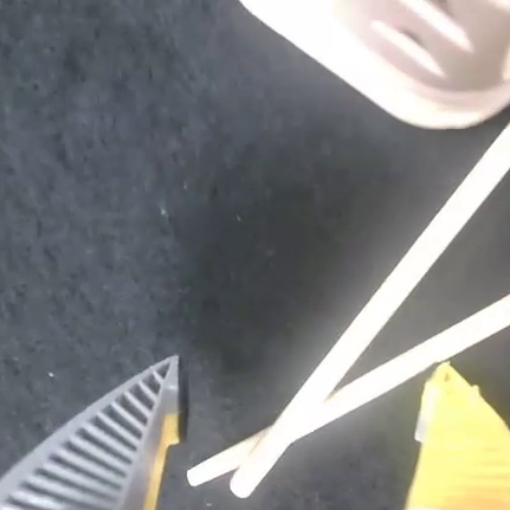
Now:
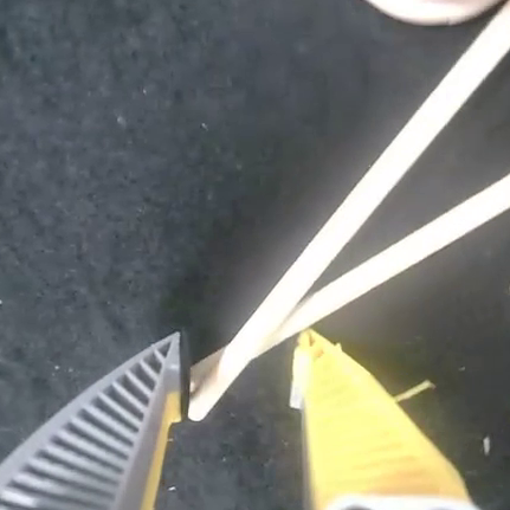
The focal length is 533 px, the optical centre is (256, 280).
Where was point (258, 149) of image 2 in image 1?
[288, 237]
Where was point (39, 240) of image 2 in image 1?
[88, 319]
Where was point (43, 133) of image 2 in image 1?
[94, 224]
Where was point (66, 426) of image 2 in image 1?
on the gripper
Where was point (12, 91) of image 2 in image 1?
[67, 188]
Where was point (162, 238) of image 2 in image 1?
[200, 316]
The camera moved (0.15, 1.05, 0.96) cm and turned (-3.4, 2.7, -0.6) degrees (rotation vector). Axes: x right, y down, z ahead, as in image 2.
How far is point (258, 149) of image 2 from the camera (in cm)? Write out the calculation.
Same point in image 1: (288, 237)
Lens distortion: small
Corrected for the turn = (288, 237) rotated by (3.4, -2.7, 0.6) degrees = (264, 205)
Parallax in y = 205 − 149 = 56 px
Pixels from centre = 205 − 280 = -75 px
Depth = (focal length × move down − pixels from centre × move ahead) / parallax = (533 × 1.05 − (-75) × 0.96) / 56 = (559.65 − (-72)) / 56 = 631.65 / 56 = 11.3 cm
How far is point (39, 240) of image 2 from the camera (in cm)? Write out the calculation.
Same point in image 1: (88, 319)
Lens distortion: small
Corrected for the turn = (88, 319) rotated by (3.4, -2.7, 0.6) degrees = (60, 286)
Parallax in y = 286 − 240 = 46 px
Pixels from centre = 286 − 280 = 6 px
Depth = (focal length × move down − pixels from centre × move ahead) / parallax = (533 × 1.05 − 6 × 0.96) / 46 = (559.65 − 5.76) / 46 = 553.89 / 46 = 12.0 cm
